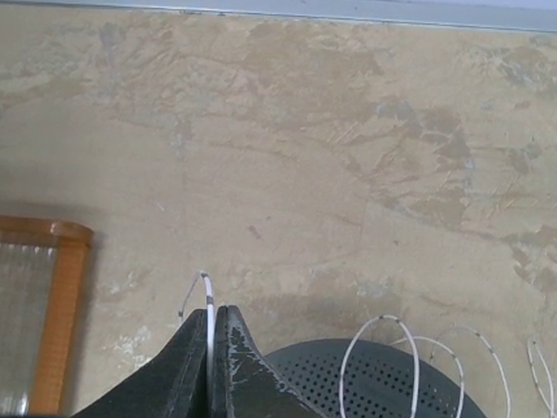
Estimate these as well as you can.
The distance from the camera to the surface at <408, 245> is 42 cm.
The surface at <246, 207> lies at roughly 42 cm from the camera.
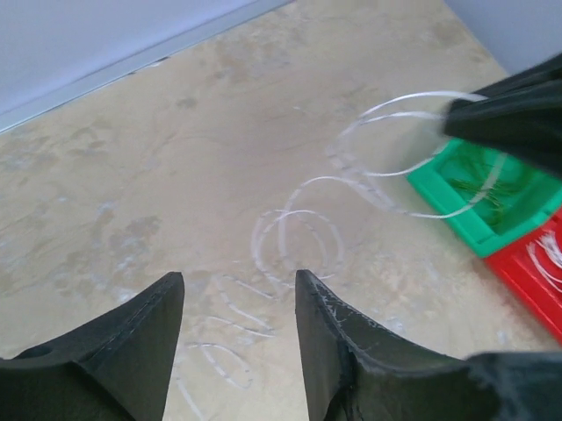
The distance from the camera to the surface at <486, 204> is 47 cm.
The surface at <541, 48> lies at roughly 52 cm from the camera.
